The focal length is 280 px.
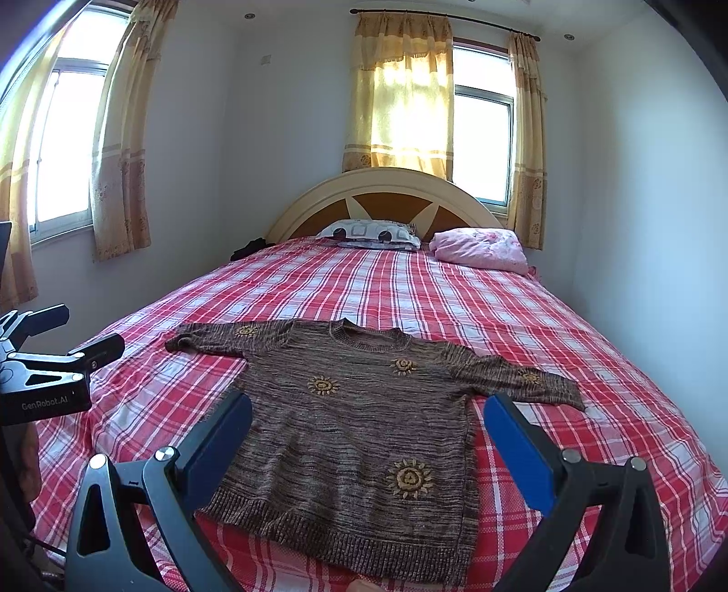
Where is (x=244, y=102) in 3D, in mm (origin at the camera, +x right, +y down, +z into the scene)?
(-1043, -1776, 1698)

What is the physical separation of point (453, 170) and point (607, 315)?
1.53 meters

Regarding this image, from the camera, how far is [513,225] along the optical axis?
1.72m

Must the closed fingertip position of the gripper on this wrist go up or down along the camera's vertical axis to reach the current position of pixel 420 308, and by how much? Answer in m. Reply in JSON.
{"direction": "up", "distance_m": 0.050}

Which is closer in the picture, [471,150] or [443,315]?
[443,315]

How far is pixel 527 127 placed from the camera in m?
1.44

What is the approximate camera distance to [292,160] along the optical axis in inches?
73.85

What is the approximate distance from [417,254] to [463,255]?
28.3 cm

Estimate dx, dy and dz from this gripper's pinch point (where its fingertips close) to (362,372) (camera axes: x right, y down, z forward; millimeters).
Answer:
(-9, 73, 376)

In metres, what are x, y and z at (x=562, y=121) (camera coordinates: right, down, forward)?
(1.554, -1.520, 1.417)

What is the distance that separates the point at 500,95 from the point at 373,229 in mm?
1560

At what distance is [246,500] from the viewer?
9.58 inches

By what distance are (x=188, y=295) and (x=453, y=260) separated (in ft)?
4.14

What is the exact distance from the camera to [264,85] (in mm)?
1631

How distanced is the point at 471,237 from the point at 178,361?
1.55m

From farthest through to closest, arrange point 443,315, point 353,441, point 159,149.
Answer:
1. point 159,149
2. point 443,315
3. point 353,441

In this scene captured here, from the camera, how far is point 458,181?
1.82 metres

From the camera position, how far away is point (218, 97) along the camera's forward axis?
1.55m

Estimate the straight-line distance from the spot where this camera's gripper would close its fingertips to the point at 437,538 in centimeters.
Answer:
23.2

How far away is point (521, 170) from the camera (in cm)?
156.3

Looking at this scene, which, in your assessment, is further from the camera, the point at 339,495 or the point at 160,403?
the point at 160,403

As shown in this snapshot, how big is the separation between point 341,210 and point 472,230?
36.32 inches

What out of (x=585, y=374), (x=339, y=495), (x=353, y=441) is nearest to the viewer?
(x=339, y=495)

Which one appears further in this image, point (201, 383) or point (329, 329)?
point (329, 329)

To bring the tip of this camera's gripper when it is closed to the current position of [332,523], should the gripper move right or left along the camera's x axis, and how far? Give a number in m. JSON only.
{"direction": "left", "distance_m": 0.039}

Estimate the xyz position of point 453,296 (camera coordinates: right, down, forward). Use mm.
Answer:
(299, -57, 940)

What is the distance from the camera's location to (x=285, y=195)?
198.0 centimetres
